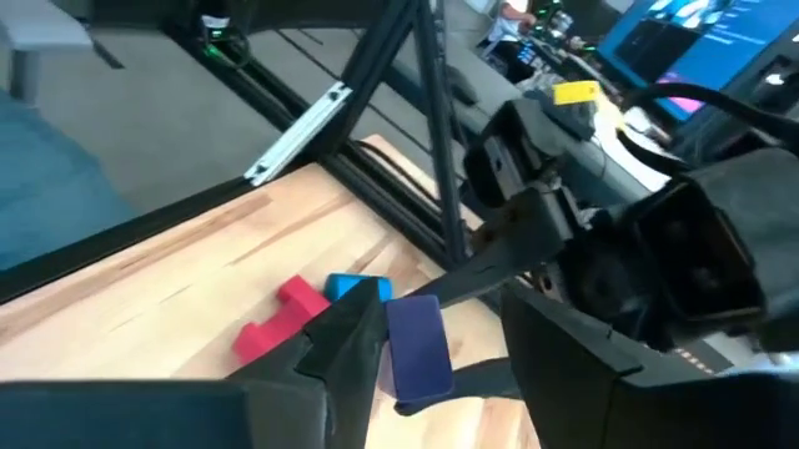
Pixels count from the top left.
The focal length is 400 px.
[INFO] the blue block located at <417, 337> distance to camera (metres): 0.101
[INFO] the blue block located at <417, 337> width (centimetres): 1.4
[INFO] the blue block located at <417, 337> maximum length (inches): 1.0
